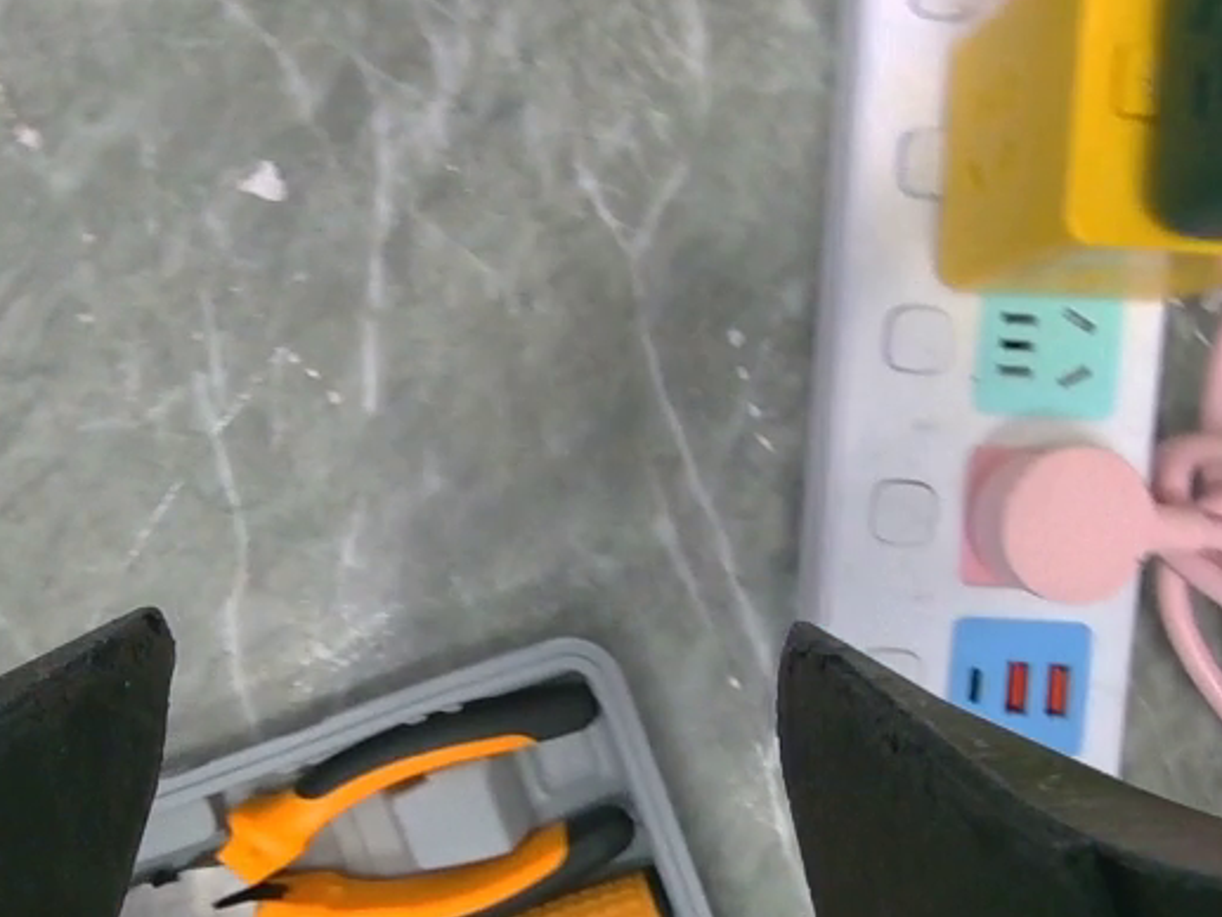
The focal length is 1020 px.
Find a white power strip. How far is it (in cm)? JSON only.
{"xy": [958, 374], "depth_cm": 24.6}
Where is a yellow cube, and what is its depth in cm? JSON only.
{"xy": [1050, 225], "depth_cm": 19.2}
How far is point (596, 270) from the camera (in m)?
0.279
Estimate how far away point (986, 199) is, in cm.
21.7
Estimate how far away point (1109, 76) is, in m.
0.182
